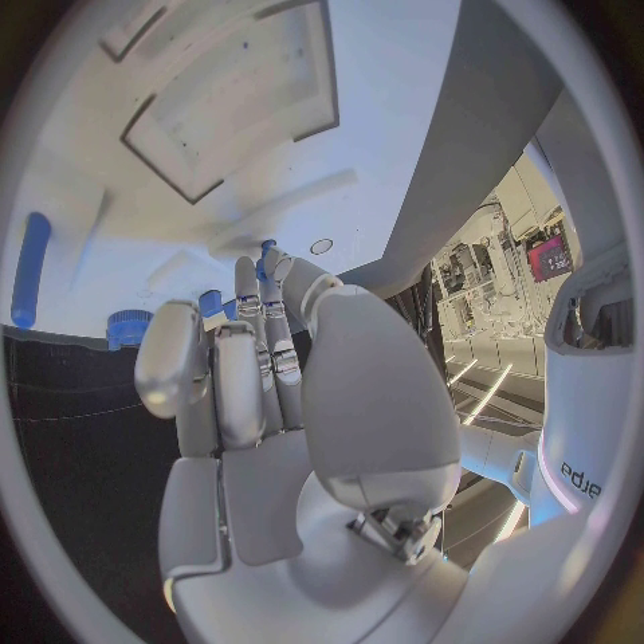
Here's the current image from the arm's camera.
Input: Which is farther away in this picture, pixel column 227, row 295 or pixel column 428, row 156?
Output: pixel column 227, row 295
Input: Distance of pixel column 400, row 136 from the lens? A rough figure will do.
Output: 3 inches
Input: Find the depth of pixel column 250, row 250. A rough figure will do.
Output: 5 inches
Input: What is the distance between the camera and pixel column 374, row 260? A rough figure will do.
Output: 10 inches
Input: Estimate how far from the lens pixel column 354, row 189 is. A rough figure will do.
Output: 4 inches
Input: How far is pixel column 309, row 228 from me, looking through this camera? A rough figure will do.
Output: 5 inches
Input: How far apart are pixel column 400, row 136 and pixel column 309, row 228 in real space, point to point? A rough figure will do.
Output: 3 inches
